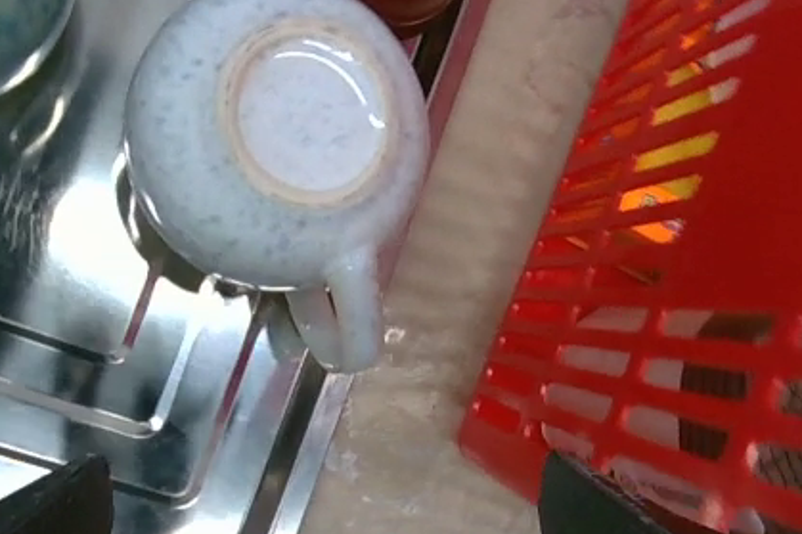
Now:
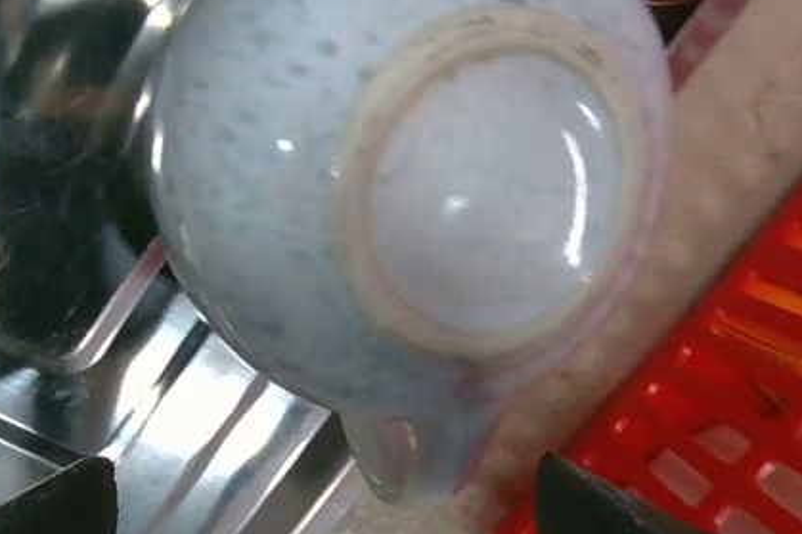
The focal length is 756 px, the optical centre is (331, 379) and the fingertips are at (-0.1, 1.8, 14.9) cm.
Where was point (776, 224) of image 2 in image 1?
[576, 148]
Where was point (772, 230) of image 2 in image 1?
[575, 152]
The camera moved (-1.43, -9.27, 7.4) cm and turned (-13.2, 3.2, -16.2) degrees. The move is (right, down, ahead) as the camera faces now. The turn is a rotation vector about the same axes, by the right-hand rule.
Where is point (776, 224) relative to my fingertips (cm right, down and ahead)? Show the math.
In image 1: (576, 148)
Lens distortion: small
Corrected for the turn = (576, 148) rotated by (13.2, -3.2, 16.2) degrees = (634, 30)
Disparity in y = 30 - 224 = -194 px
Pixels from centre = 30 - 379 = -349 px
Depth = (focal length × move down - pixels from centre × move ahead) / disparity = (756 × (-9.27) - (-349) × 7.4) / (-194) = (-7008.12 - (-2582.6)) / (-194) = -4425.52 / (-194) = 22.8 cm
Right of the camera ≈ 13.6 cm
Down from the camera ≈ -4.7 cm
Offset = (right, down, depth) - fingertips = (13.6, -4.7, 22.8) - (-0.1, 1.8, 14.9) = (13.7, -6.5, 7.9) cm
Between the fingers? no
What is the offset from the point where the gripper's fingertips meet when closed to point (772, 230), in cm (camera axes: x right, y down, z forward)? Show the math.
In image 1: (575, 152)
Lens distortion: small
Corrected for the turn = (575, 152) rotated by (13.2, -3.2, 16.2) degrees = (632, 34)
Disparity in y = 34 - 230 = -196 px
Pixels from centre = 34 - 379 = -345 px
Depth = (focal length × move down - pixels from centre × move ahead) / disparity = (756 × (-9.27) - (-345) × 7.4) / (-196) = (-7008.12 - (-2553)) / (-196) = -4455.12 / (-196) = 22.7 cm
Right of the camera ≈ 13.4 cm
Down from the camera ≈ -4.5 cm
Offset = (right, down, depth) - fingertips = (13.4, -4.5, 22.7) - (-0.1, 1.8, 14.9) = (13.5, -6.3, 7.8) cm
Between the fingers? no
